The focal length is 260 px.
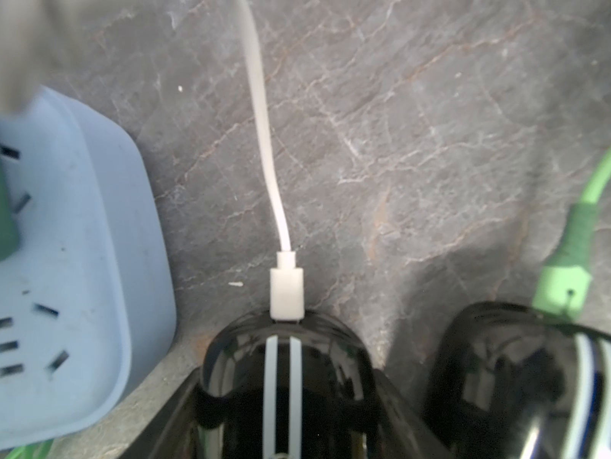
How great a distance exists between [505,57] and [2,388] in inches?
7.36

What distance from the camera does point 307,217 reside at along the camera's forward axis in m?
0.096

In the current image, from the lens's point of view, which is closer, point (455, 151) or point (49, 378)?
point (49, 378)

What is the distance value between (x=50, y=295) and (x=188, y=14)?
3.90 inches

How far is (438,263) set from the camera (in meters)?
0.097

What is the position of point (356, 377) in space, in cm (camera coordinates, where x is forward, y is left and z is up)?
(7.1, -1.4, -3.8)

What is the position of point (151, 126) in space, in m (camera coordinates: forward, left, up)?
(0.093, 0.058, 0.037)

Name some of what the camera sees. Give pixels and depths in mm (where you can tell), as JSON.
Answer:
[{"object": "black electric shaver", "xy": [283, 370], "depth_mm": 67}, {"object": "light blue power strip", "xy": [61, 278], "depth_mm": 66}, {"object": "white cable plug", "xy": [286, 293]}, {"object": "green plug", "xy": [561, 285], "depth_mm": 79}]

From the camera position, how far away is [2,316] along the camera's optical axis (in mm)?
66

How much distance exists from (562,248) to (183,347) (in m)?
0.130

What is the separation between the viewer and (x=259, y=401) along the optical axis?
66mm

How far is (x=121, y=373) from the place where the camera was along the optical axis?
0.069 metres

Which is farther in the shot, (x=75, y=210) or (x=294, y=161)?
(x=294, y=161)

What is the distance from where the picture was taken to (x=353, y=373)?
0.233 feet

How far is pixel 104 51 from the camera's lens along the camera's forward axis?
0.301 ft

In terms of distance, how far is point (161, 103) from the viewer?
9.3 cm
